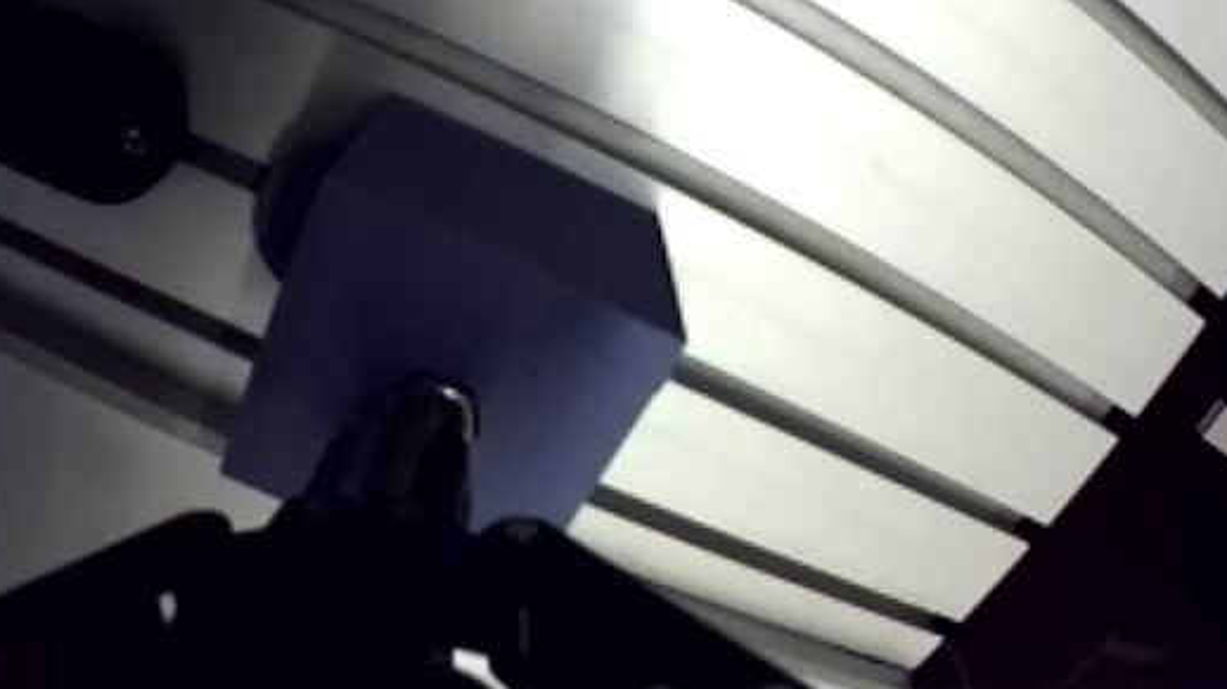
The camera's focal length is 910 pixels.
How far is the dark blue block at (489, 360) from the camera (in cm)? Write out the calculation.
True size ≈ 7.3 cm
Opposite edges: (288, 275), (633, 421)
Size in pixels = √((633 - 288)² + (421 - 275)²) = 375 px
Depth = focal length × true size / size in pixels = 910 × 7.3 / 375 = 17.7 cm
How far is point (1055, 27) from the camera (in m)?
0.205
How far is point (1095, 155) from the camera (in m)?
0.222
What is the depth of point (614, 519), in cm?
28.3
